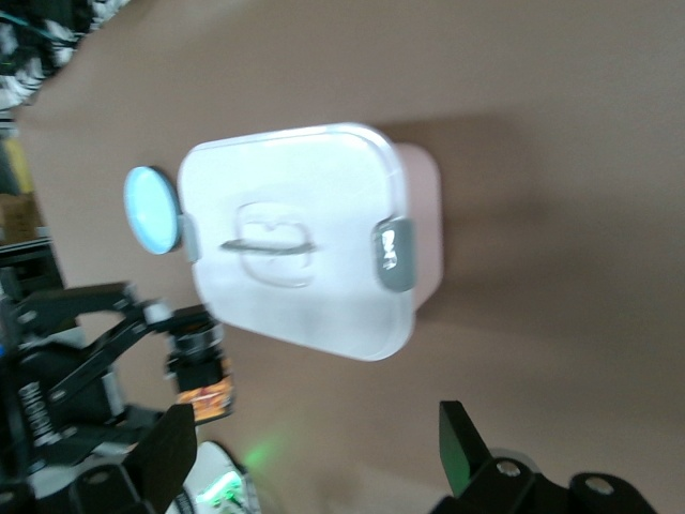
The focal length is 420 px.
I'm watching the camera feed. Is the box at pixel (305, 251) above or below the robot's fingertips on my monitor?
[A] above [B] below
[A]

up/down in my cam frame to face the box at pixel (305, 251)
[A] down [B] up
[B]

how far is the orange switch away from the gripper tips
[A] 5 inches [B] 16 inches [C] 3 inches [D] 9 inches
[A]

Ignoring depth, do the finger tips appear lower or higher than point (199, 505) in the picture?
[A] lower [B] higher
[B]

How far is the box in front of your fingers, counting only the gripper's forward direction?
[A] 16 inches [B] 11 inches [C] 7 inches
[B]

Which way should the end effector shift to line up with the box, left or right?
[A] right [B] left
[B]

